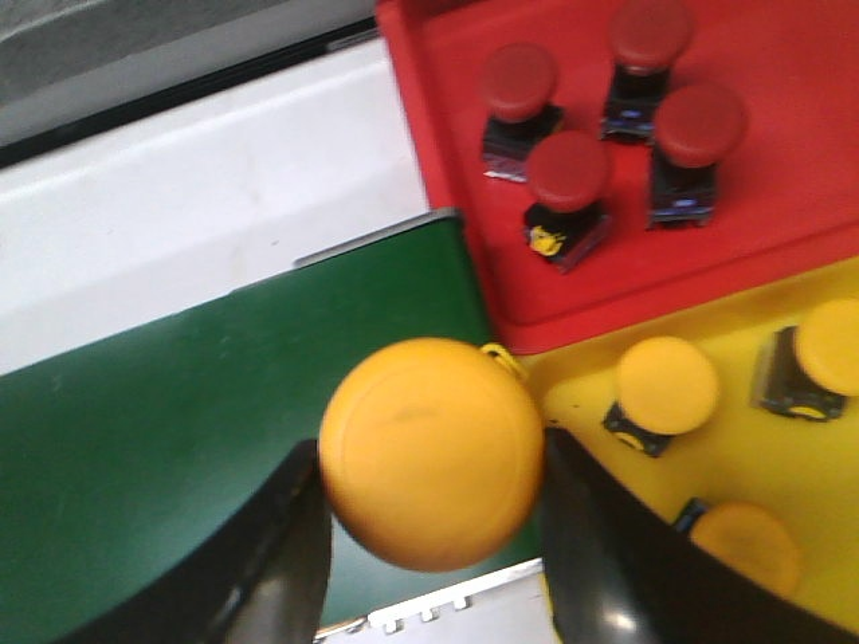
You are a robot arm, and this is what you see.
**Question:** To pick up the yellow button seen at (431, 436), how wide is it across?
**Answer:** That'd be about 3.5 centimeters.

**Question:** which is nearer, the yellow button seen at (431, 436) or the yellow tray seen at (795, 466)
**Answer:** That would be the yellow button.

**Question:** Estimate the distance from the camera to the red tray seen at (785, 220).
**Answer:** Somewhere near 34.5 centimeters.

